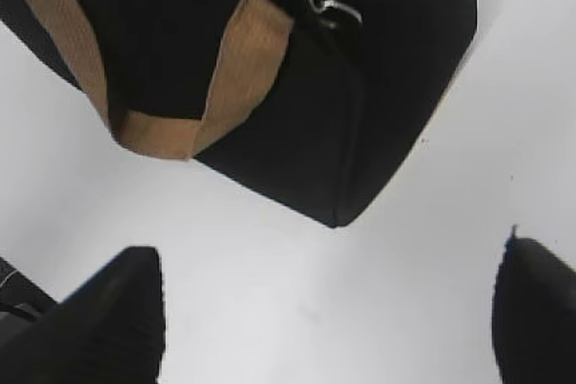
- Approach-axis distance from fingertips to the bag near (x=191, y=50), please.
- 0.212 m
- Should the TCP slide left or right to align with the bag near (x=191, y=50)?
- left
